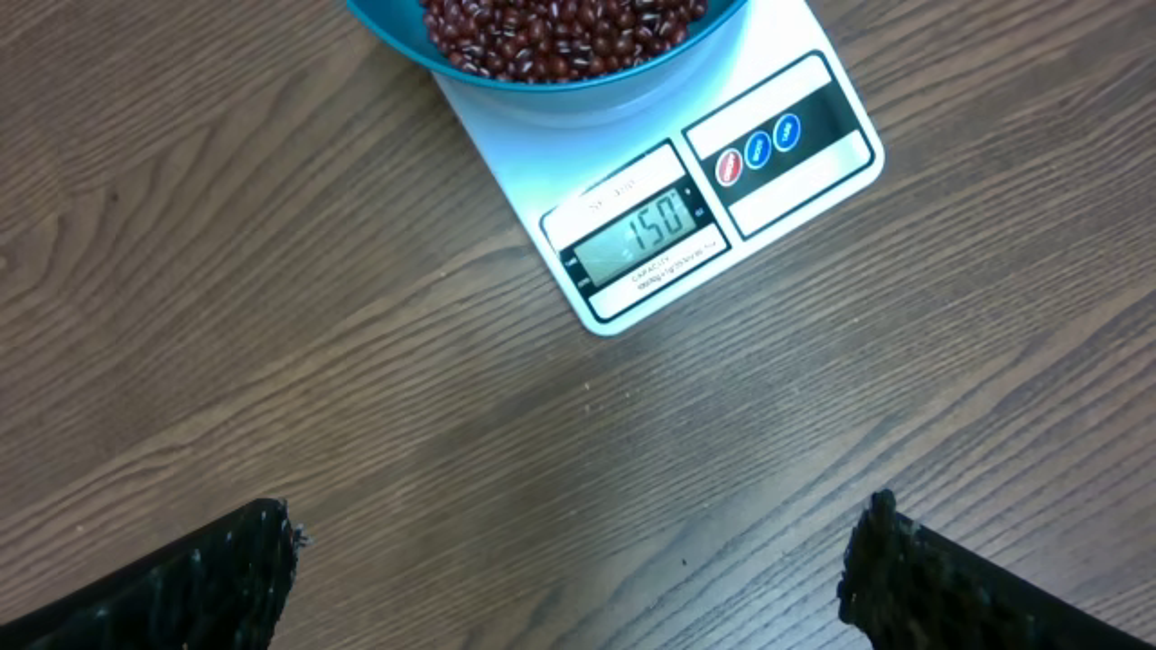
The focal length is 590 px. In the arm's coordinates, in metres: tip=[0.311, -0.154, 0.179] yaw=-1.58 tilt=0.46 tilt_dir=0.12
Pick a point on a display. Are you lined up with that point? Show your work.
Display: at (643, 233)
Spot straight below the gripper: (604, 396)
Error right in the picture ≈ 0.018 m
Error up in the picture ≈ 0.074 m
Picture right, in the arm's axes = (cos(yaw), sin(yaw)) = (cos(-1.58), sin(-1.58)) = (-0.009, -1.000)
Picture up, in the arm's axes = (-sin(yaw), cos(yaw)) = (1.000, -0.009)
Move = error right × picture right + error up × picture up = 0.018 × (-0.009, -1.000) + 0.074 × (1.000, -0.009) = (0.074, -0.019) m
Target = tip + move = (0.311, -0.154) + (0.074, -0.019) = (0.385, -0.173) m
Length of the move = √(0.074² + (-0.019)²) = 0.076 m
Lined up (within 0.02 m)? 0.076 ≥ 0.02, so no
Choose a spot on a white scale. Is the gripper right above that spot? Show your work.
White scale: at (660, 181)
Spot straight below the gripper: (604, 396)
Error right in the picture ≈ 0.025 m
Error up in the picture ≈ 0.097 m
Picture right, in the arm's axes = (cos(yaw), sin(yaw)) = (cos(-1.58), sin(-1.58)) = (-0.009, -1.000)
Picture up, in the arm's axes = (-sin(yaw), cos(yaw)) = (1.000, -0.009)
Move = error right × picture right + error up × picture up = 0.025 × (-0.009, -1.000) + 0.097 × (1.000, -0.009) = (0.097, -0.026) m
Target = tip + move = (0.311, -0.154) + (0.097, -0.026) = (0.408, -0.180) m
Length of the move = √(0.097² + (-0.026)²) = 0.100 m
Lined up (within 0.02 m)? 0.100 ≥ 0.02, so no
